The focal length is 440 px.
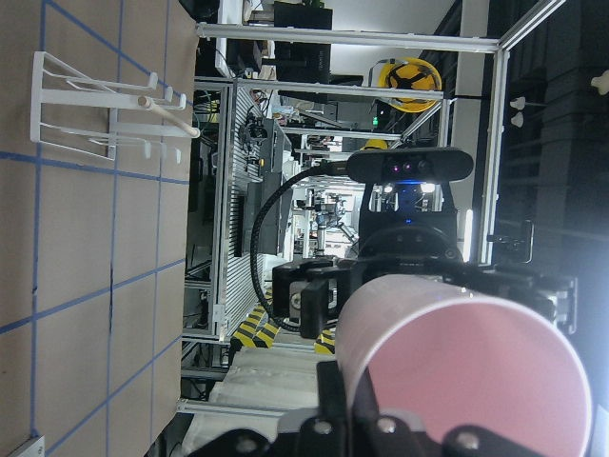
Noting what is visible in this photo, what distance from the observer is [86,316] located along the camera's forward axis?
82.2 cm

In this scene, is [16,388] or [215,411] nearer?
[16,388]

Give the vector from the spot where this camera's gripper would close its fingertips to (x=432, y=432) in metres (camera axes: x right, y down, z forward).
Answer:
(0.045, 0.035, 0.042)

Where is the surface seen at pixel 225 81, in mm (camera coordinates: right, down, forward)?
(-355, -645, 1911)

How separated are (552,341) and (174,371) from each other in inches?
52.98

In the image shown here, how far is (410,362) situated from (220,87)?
187.6 centimetres

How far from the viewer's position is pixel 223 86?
191.2 centimetres

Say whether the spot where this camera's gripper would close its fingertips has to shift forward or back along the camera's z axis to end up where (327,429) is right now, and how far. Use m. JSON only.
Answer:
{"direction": "back", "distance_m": 0.049}

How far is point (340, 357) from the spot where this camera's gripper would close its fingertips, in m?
0.01

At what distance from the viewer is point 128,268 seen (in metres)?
0.99

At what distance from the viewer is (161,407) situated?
1252 mm

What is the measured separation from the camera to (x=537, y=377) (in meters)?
0.17

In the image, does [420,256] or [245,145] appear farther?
[245,145]

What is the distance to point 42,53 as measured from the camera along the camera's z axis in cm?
63.5

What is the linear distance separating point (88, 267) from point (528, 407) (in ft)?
2.67

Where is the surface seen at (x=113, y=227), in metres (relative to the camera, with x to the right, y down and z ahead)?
(-0.398, -0.007, 0.909)

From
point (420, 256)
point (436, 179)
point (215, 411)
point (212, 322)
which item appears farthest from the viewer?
point (212, 322)

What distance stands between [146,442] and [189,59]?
41.77 inches

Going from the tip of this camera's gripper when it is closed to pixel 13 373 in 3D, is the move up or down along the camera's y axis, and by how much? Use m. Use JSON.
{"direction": "down", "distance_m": 0.150}

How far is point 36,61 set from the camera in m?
0.63

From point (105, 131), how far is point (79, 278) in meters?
0.28

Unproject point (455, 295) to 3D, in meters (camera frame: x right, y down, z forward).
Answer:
(0.049, 0.022, 0.147)

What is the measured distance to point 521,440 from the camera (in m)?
0.17

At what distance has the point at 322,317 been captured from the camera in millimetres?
209

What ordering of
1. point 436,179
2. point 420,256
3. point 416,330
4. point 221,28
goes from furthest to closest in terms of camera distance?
point 221,28 → point 436,179 → point 420,256 → point 416,330

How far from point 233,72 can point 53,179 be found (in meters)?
1.45

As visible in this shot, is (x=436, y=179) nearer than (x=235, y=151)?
Yes
